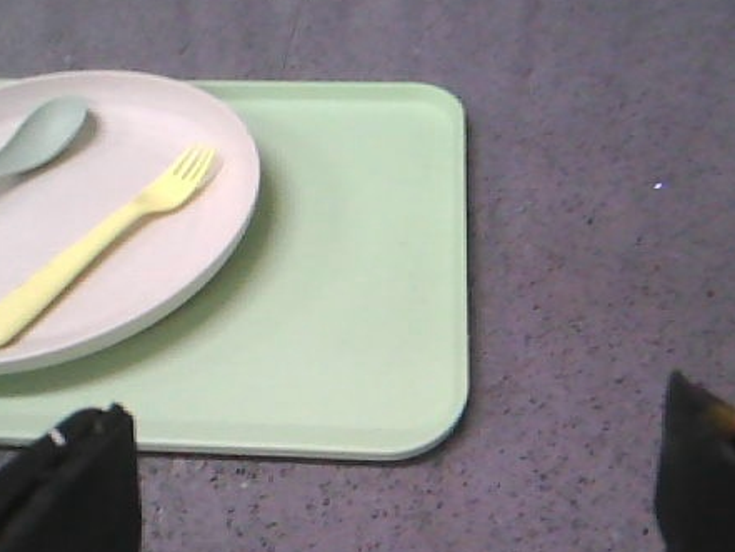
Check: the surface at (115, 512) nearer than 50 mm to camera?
No.

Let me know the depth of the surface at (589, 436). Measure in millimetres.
337 mm.

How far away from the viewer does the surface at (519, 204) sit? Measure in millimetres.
436 mm.

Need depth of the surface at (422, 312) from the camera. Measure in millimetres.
385 mm.

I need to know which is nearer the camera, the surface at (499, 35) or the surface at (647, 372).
The surface at (647, 372).

